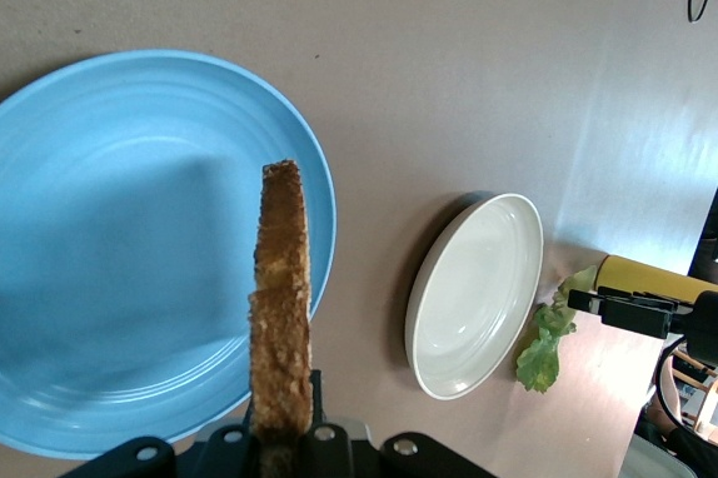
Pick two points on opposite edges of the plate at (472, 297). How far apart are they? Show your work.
Real size ≈ 19.9 cm
Edges: (429, 393), (516, 194)
Size in pixels = √((516 − 429)² + (393 − 194)²) = 217 px
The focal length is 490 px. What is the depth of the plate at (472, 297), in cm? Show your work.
Distance from the camera = focal length × real size / size in pixels = 490 × 19.9 / 217 = 44.9 cm
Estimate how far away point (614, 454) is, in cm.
115.8
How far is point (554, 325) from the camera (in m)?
0.591
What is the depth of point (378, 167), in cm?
34.7
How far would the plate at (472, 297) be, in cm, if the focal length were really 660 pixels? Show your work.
Distance from the camera = focal length × real size / size in pixels = 660 × 19.9 / 217 = 60.5 cm
